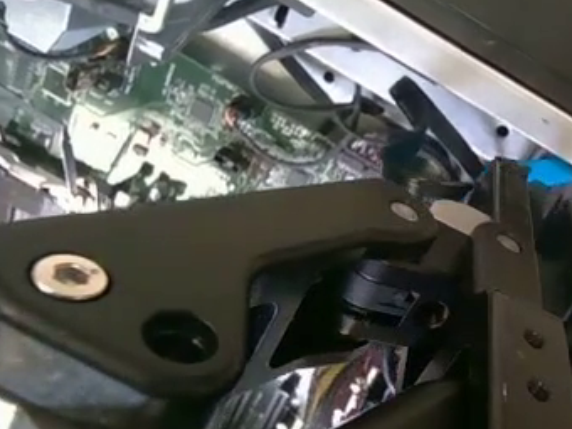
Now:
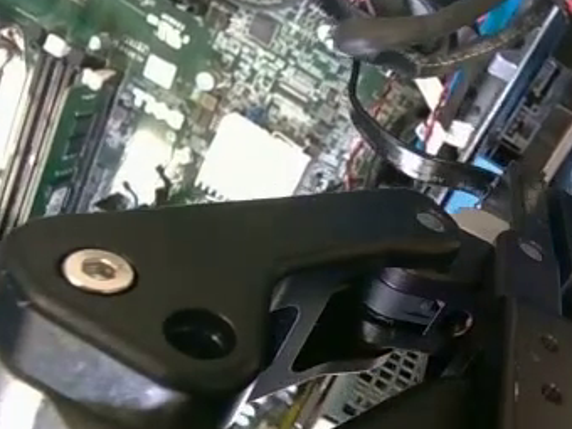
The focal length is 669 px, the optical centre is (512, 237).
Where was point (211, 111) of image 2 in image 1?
hidden
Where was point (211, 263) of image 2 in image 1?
on the gripper
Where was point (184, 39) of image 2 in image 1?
[230, 187]
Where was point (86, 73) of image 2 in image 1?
hidden
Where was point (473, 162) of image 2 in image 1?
hidden
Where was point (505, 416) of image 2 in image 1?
on the gripper
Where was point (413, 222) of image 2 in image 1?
on the gripper
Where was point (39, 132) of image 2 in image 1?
hidden
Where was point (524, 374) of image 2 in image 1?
on the gripper
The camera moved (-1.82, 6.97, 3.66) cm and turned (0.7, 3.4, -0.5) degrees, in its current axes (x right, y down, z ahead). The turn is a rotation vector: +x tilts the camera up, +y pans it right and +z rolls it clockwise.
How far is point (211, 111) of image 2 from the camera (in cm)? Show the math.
In image 1: hidden, so can't triangulate
Depth ≈ 32.1 cm
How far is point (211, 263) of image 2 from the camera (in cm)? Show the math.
In image 1: it moves with the camera, so can't triangulate
Depth ≈ 8.3 cm
